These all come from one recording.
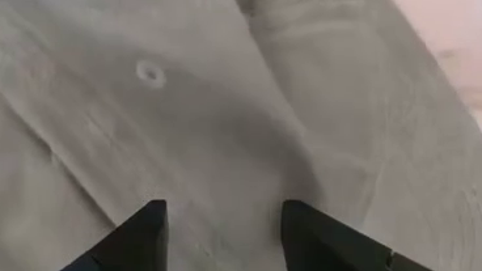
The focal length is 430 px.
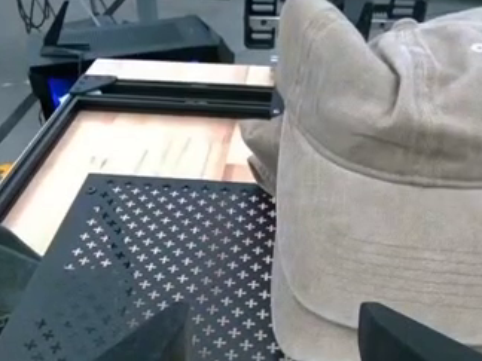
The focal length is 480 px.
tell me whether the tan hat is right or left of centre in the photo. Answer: right
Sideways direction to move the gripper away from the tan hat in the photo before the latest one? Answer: right
